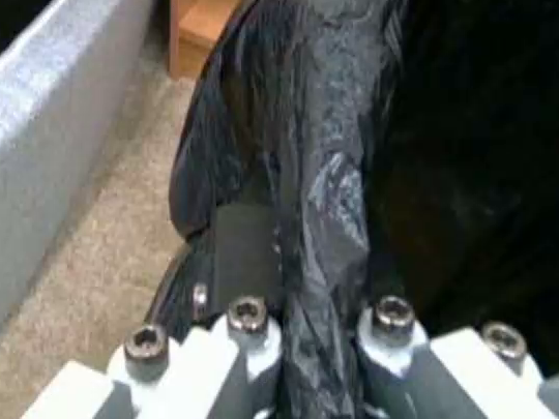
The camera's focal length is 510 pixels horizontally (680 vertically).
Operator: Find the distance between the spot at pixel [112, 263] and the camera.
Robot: roughly 54.4 cm
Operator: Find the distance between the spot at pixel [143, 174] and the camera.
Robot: roughly 62.1 cm
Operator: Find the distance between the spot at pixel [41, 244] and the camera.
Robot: roughly 50.3 cm
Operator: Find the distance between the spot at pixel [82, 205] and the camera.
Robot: roughly 57.8 cm
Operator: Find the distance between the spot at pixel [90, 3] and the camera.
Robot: roughly 48.4 cm
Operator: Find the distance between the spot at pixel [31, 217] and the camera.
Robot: roughly 46.5 cm
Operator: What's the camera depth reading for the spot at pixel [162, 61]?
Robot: roughly 75.2 cm
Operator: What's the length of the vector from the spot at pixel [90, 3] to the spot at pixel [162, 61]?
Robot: roughly 26.9 cm
